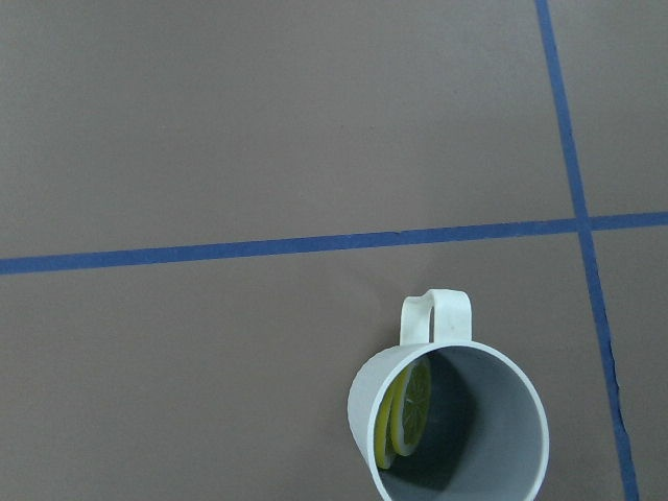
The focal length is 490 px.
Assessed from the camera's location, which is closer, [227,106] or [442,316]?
[442,316]

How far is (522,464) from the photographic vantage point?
23.9cm

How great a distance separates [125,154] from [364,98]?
16.6 centimetres

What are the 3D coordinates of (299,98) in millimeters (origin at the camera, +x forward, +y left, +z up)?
(337, 25, 108)

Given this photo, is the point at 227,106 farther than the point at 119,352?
Yes

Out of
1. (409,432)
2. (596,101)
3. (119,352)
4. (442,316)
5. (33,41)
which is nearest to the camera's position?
(442,316)

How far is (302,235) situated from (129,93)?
151 millimetres

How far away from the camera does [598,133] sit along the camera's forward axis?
0.352 m

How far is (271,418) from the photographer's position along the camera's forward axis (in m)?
0.300

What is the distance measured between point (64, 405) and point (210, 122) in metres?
0.200

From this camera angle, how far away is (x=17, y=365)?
29.2cm

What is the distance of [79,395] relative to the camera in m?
0.293

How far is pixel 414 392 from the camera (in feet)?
0.923

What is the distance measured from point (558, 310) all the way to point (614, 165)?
116 millimetres

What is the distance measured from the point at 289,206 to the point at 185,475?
0.584 feet

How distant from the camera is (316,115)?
336mm

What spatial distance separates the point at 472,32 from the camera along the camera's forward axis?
35.8cm

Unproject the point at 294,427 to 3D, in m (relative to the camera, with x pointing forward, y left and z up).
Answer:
(0.300, 0.024, -0.108)

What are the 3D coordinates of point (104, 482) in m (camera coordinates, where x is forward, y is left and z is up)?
(0.285, 0.135, -0.135)

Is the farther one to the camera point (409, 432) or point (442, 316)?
point (409, 432)

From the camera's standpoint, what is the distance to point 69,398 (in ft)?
0.957

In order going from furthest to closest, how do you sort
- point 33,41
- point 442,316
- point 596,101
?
point 596,101 → point 33,41 → point 442,316

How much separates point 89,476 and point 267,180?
8.29 inches
